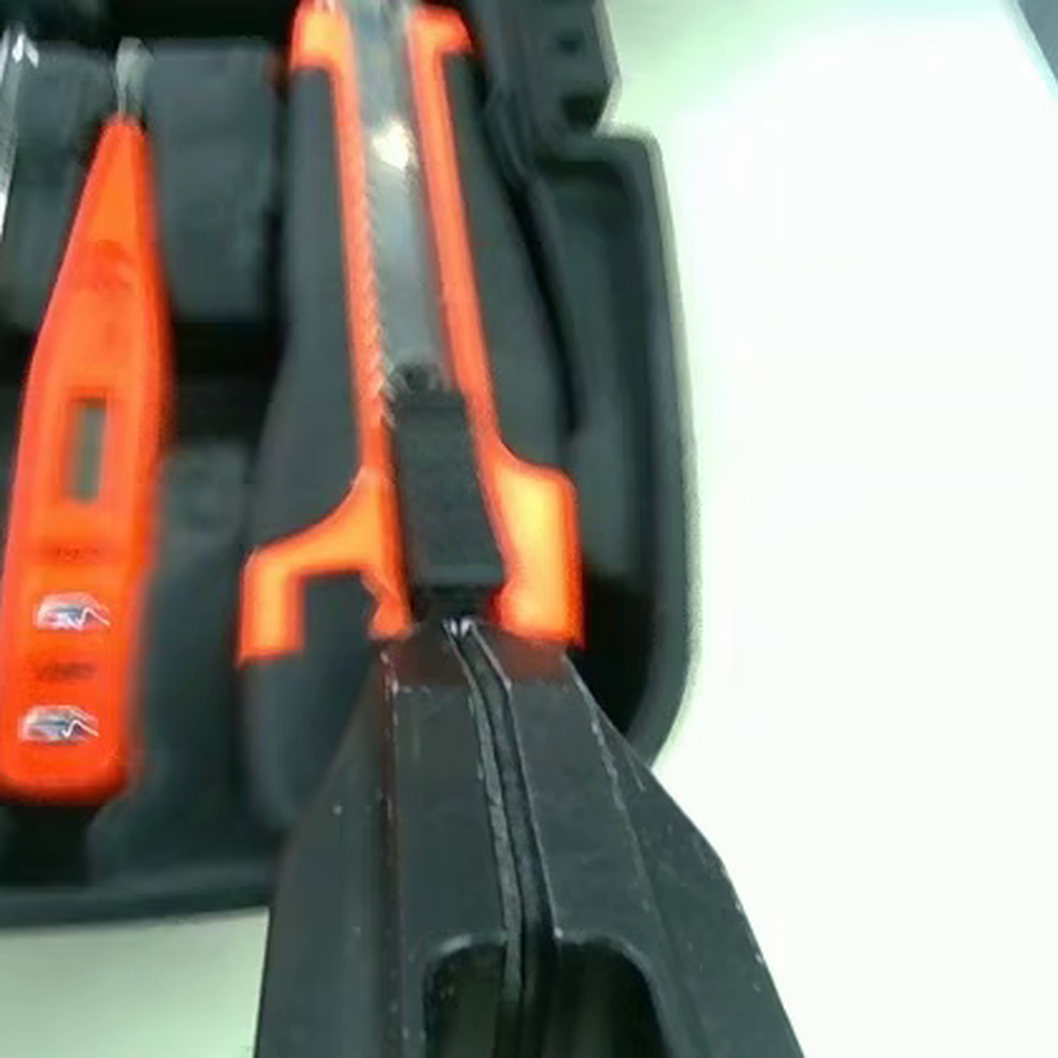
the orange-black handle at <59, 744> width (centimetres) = 1.8
